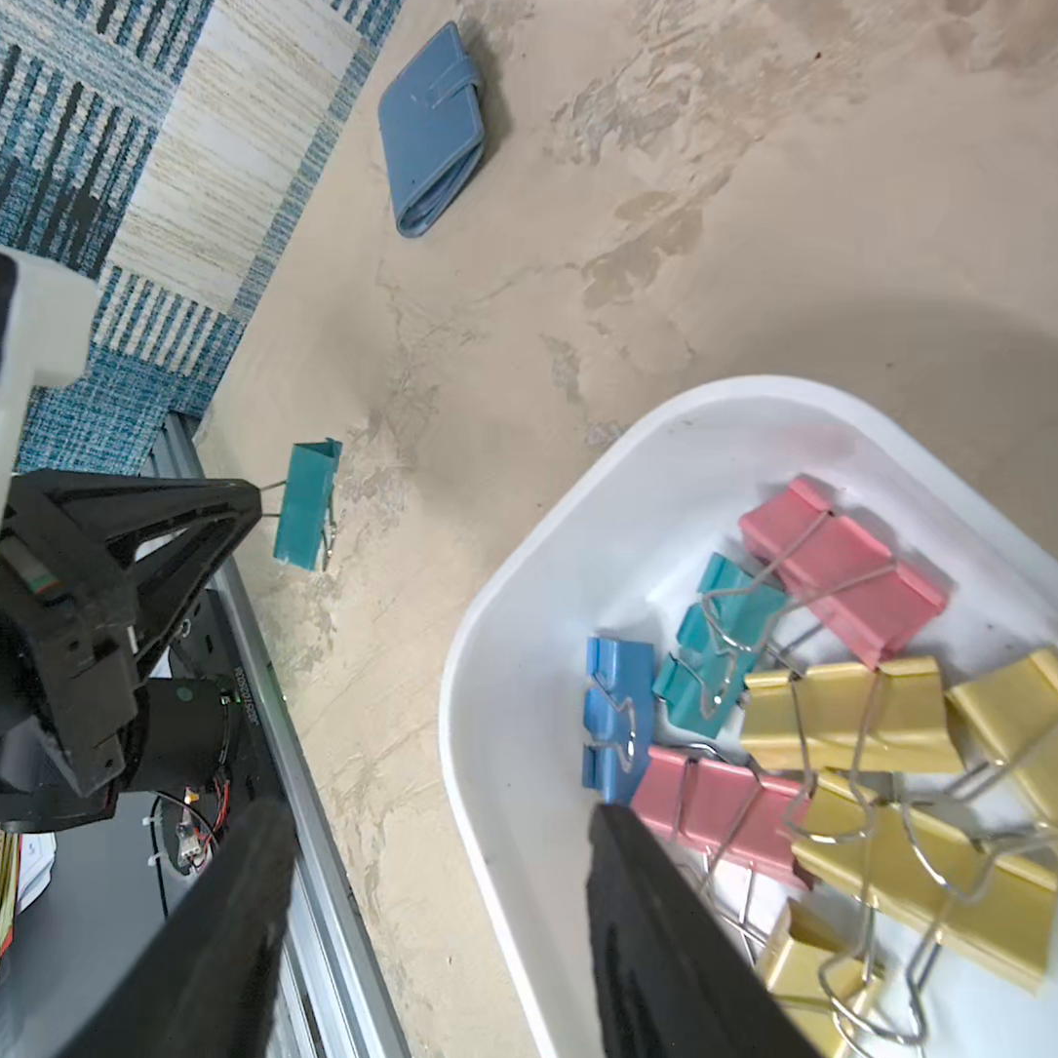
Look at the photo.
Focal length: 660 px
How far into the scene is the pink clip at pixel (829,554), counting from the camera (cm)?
About 19.7 centimeters
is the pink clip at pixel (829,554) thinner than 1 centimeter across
No
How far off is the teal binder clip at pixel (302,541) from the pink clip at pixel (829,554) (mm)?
About 186 millimeters
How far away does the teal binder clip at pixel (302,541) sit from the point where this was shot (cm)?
About 26.9 centimeters
